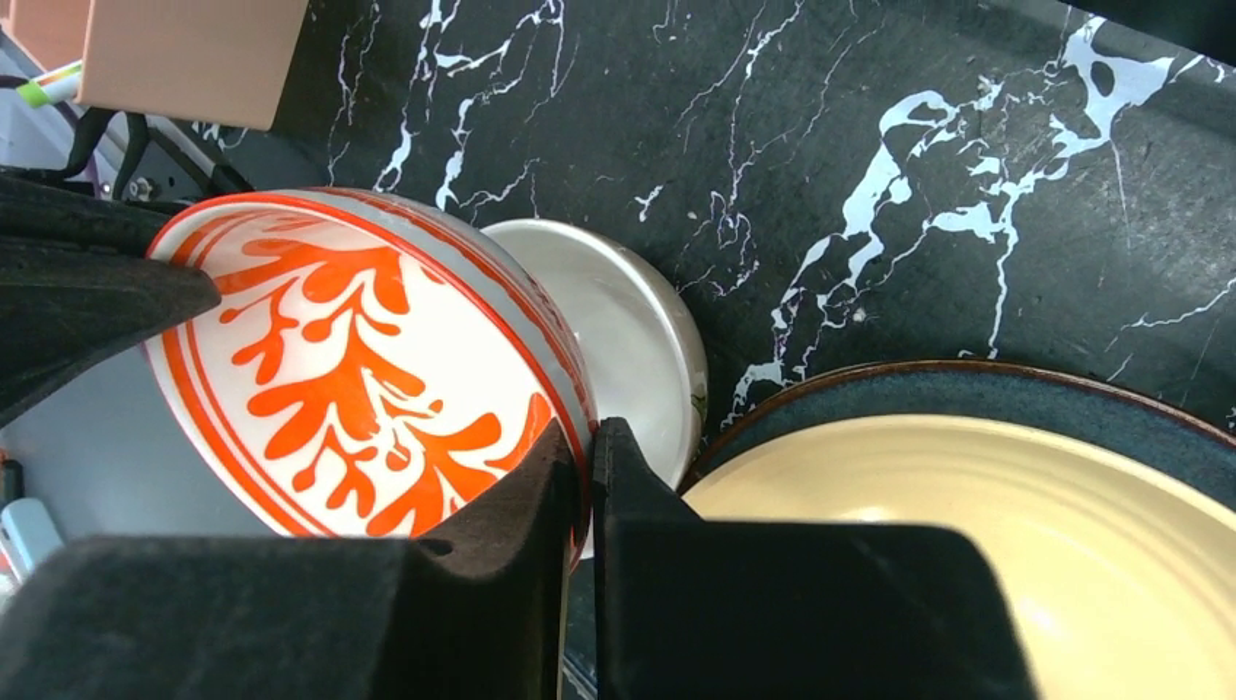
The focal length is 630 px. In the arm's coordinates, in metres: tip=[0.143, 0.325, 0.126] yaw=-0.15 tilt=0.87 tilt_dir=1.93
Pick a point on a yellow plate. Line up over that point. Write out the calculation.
Yellow plate: pixel (1105, 543)
Going straight down, the gripper lands at: (692, 384)
Error right in the picture ~ 0.112 m
Error up in the picture ~ -0.031 m
Picture right, in the arm's axes = (cos(yaw), sin(yaw)) = (cos(-0.15), sin(-0.15)) = (0.989, -0.149)
Picture up, in the arm's axes = (-sin(yaw), cos(yaw)) = (0.149, 0.989)
Move = error right * picture right + error up * picture up = 0.112 * (0.989, -0.149) + (-0.031) * (0.149, 0.989) = (0.106, -0.047) m
Target = tip + move = (0.143, 0.325) + (0.106, -0.047) = (0.249, 0.278) m
Length of the move = sqrt(0.106**2 + (-0.047)**2) = 0.116 m
Already lined up (within 0.02 m)? 0.116 >= 0.02, so no
